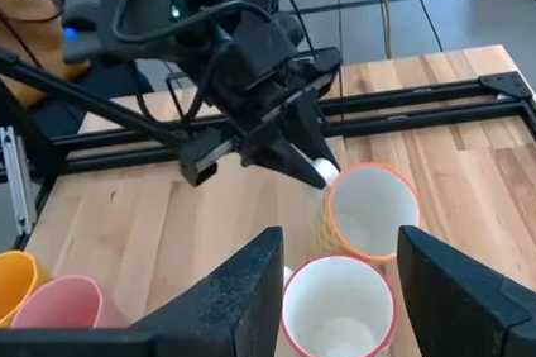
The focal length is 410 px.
Estimate the distance between the fingertips and the red-rimmed white mug near x=339, y=303. [cm] Leave out the unit. 26.5
